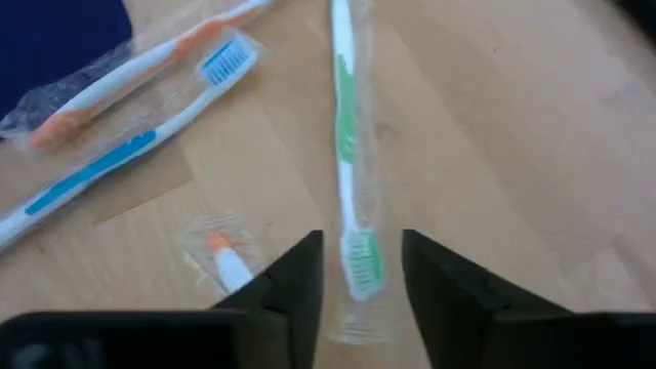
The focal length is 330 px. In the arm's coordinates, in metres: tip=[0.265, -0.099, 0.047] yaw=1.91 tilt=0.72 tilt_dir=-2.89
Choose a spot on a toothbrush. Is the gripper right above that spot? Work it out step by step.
Toothbrush: at (231, 62)
Spot straight below the gripper: (344, 262)
Error right in the picture ≈ -0.058 m
Error up in the picture ≈ 0.097 m
Picture right, in the arm's axes = (cos(yaw), sin(yaw)) = (cos(1.91), sin(1.91)) = (-0.333, 0.943)
Picture up, in the arm's axes = (-sin(yaw), cos(yaw)) = (-0.943, -0.333)
Move = error right · picture right + error up · picture up = -0.058 · (-0.333, 0.943) + 0.097 · (-0.943, -0.333) = (-0.072, -0.087) m
Goal = tip + move = (0.265, -0.099) + (-0.072, -0.087) = (0.193, -0.186) m
Length of the move = √((-0.072)² + (-0.087)²) = 0.113 m
Lined up (within 0.02 m)? 0.113 ≥ 0.02, so no
